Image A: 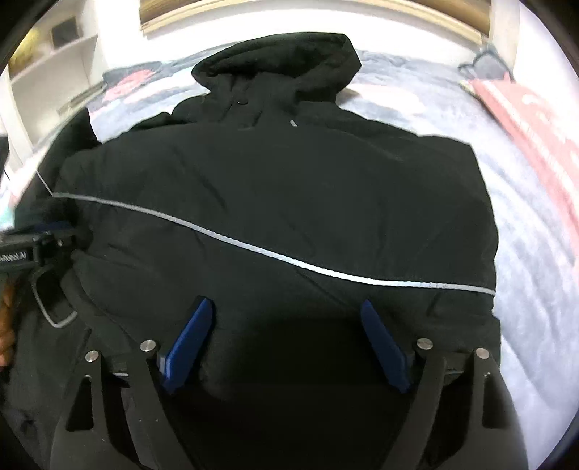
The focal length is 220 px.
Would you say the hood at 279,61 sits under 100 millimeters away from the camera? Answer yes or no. no
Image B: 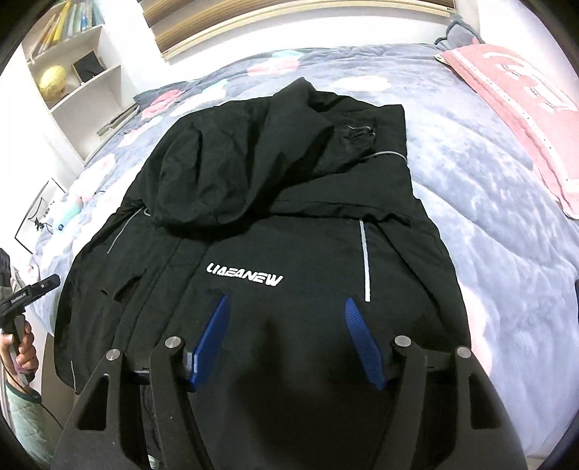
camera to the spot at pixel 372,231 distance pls 203 millimeters
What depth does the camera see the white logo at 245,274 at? 207 millimeters
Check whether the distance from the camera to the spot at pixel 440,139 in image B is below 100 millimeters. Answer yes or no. no
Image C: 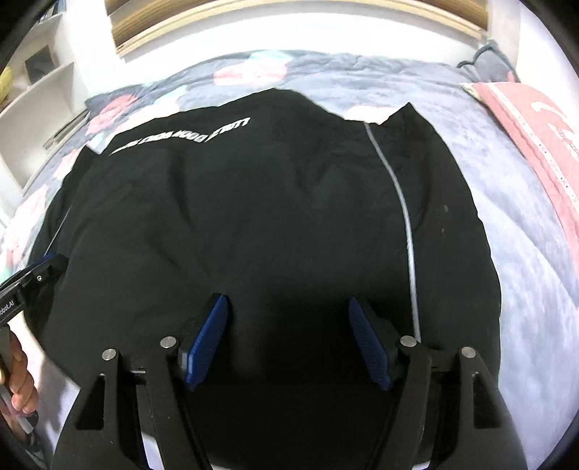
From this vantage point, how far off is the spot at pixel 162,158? 157 millimeters
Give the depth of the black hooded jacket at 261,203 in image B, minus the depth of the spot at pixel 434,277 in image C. 129 millimeters
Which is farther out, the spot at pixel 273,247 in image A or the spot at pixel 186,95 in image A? the spot at pixel 186,95 in image A
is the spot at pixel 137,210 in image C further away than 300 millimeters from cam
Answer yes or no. no
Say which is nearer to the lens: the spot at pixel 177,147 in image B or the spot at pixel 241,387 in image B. the spot at pixel 241,387 in image B
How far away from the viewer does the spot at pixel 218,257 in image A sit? 125 millimeters
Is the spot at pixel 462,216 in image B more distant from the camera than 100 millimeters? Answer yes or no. yes
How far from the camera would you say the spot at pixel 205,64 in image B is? 795 millimeters
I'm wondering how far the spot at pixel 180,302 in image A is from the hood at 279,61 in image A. 355 millimeters
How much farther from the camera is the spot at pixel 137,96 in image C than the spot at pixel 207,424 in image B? 466 millimeters
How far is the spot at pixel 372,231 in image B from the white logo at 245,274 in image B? 129 millimeters
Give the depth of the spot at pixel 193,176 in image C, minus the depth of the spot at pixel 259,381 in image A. 64 millimeters
